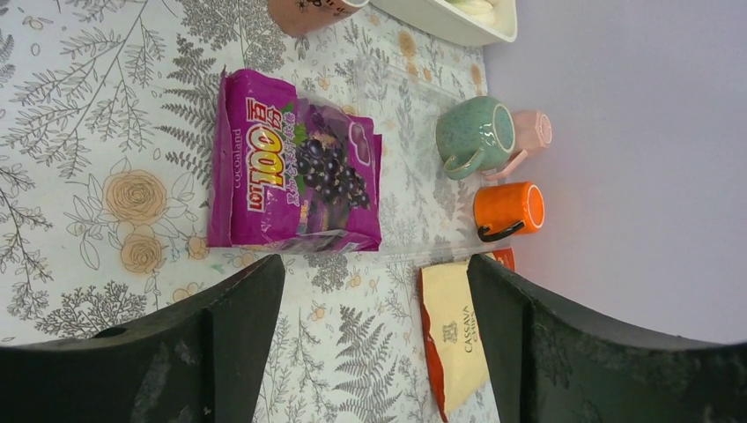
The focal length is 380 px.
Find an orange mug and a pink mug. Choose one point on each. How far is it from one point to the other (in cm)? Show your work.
Orange mug: pixel (509, 204), depth ≈ 58.7 cm
Pink mug: pixel (533, 128), depth ≈ 57.3 cm
Gap across the image ≈ 12.0 cm
Depth gap = 58.7 - 57.3 = 1.4 cm
Straight-line distance = √(gap across the image² + depth gap²) = √(12.0² + 1.4²) = 12.1 cm
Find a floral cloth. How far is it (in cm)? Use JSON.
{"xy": [113, 63], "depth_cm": 27.0}
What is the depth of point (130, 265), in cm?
26.6
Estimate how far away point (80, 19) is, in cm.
25.9
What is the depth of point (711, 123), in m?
0.497
